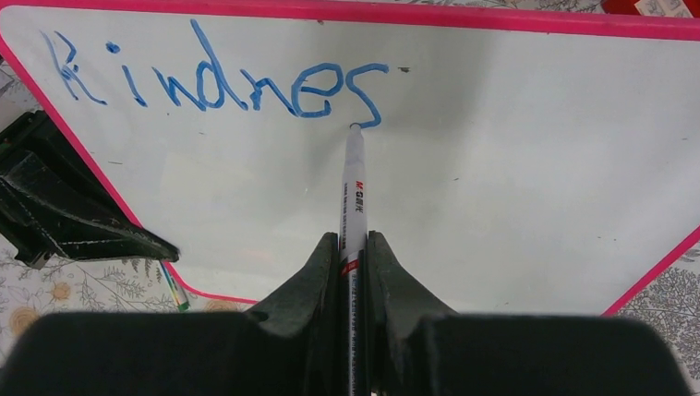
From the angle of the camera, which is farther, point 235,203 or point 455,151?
point 235,203

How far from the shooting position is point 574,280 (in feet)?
0.844

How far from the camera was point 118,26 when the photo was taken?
16.4cm

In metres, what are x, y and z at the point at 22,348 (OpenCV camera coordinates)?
(-0.027, 0.012, 0.033)

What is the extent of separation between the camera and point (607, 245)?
225mm

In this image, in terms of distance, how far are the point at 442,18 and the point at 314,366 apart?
0.126 m

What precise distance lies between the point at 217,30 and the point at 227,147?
68 mm

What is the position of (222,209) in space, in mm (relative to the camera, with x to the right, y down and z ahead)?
(-82, 7, 258)

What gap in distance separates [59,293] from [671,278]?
594 millimetres

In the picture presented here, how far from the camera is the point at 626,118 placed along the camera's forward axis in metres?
0.162

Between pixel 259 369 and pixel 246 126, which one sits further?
pixel 246 126

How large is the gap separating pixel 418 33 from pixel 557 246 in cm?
15.8

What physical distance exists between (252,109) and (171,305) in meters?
0.294

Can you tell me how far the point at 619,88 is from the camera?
15.2 cm

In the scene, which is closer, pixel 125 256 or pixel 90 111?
pixel 90 111

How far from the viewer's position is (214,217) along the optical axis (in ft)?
0.879

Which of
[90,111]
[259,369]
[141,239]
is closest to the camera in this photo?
[259,369]

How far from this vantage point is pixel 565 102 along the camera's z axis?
0.160 metres

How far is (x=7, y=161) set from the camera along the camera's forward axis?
0.774 feet

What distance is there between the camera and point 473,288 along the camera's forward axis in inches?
11.24

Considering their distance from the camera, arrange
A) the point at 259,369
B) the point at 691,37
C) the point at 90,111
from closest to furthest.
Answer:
the point at 259,369
the point at 691,37
the point at 90,111

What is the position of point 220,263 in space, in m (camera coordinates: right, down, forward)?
(-0.103, 0.052, 0.319)

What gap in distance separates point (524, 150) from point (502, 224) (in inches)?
2.29
